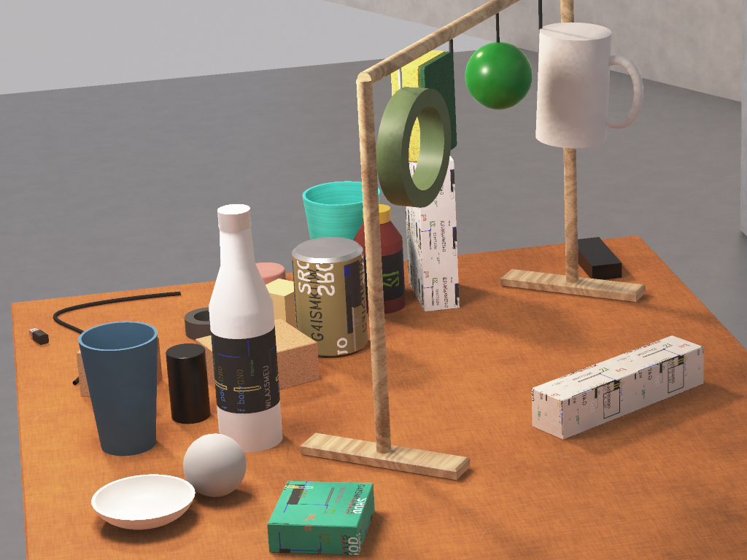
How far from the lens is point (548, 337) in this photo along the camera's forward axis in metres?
2.237

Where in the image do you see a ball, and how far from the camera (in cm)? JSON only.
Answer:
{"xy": [498, 75], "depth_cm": 207.3}

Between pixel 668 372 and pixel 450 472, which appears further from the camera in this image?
pixel 668 372

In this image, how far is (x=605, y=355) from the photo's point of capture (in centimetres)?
218.2

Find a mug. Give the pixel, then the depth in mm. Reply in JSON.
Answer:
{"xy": [578, 85], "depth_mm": 2165}

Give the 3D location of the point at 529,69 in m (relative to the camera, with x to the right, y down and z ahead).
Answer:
(0.153, -0.206, 2.091)

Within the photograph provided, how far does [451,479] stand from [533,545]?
0.480 ft

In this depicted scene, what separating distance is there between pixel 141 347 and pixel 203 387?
0.117 meters

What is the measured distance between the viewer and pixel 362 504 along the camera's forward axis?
182.4 centimetres

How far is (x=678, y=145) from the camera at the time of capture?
5784 mm

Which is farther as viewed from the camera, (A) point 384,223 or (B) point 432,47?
(A) point 384,223

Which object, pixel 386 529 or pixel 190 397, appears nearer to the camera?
pixel 386 529

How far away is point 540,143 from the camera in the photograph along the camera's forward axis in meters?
5.867

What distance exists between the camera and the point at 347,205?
2326mm

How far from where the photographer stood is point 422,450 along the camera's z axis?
6.428 ft

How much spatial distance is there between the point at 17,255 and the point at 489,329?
3.097 meters

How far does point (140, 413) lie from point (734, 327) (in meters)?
2.712

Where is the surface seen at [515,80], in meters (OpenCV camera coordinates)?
(0.138, -0.194, 2.077)

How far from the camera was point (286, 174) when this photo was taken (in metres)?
5.711
